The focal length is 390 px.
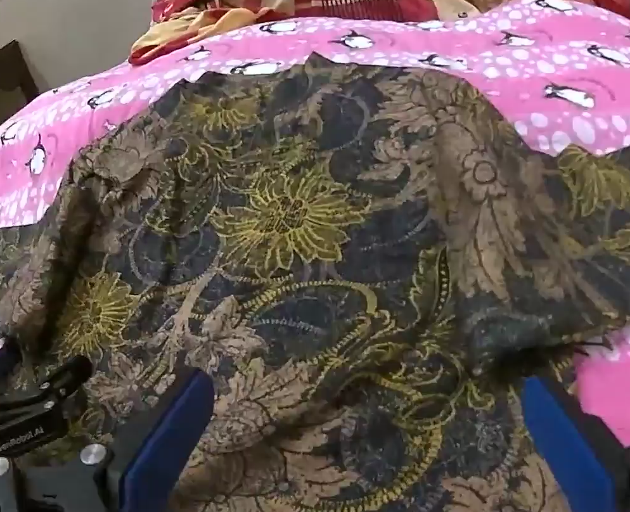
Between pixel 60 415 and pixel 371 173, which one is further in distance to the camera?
pixel 371 173

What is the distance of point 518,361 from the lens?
0.166 meters

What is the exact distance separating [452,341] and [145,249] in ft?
0.720

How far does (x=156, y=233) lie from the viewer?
0.898 feet

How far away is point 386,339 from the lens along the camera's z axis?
196mm

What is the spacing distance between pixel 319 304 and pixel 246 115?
0.178m

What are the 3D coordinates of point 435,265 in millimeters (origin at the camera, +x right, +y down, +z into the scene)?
(68, 6, 213)

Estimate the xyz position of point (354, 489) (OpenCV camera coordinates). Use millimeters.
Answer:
(15, 107, 155)

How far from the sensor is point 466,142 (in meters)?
0.200

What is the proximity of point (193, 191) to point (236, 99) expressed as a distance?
0.312ft

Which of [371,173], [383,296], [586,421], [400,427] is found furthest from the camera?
[371,173]

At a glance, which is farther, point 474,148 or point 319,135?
point 319,135

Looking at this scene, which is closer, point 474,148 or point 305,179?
point 474,148

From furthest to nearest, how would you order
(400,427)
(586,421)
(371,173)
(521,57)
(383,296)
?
(521,57)
(371,173)
(383,296)
(400,427)
(586,421)

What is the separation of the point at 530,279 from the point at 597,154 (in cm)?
15.5

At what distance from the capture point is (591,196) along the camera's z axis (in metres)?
0.209

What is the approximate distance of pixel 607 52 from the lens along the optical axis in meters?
0.281

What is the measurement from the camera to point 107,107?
37.1 centimetres

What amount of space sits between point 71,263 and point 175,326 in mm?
131

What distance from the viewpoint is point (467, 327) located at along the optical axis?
0.163m

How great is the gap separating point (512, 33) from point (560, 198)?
0.921 ft

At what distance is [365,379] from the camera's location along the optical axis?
18.9 cm

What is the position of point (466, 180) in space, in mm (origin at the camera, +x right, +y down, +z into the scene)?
(80, -41, 194)
